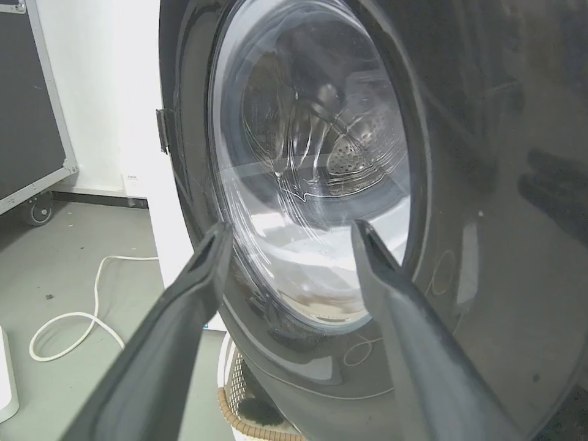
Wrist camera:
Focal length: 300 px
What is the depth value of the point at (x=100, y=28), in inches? 34.2 inches
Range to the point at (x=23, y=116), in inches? 34.3 inches
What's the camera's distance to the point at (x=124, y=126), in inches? 40.1 inches
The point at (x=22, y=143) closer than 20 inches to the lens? no
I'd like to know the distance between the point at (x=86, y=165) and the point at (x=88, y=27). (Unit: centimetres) 47.5 centimetres
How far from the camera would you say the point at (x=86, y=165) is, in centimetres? 111.2 centimetres
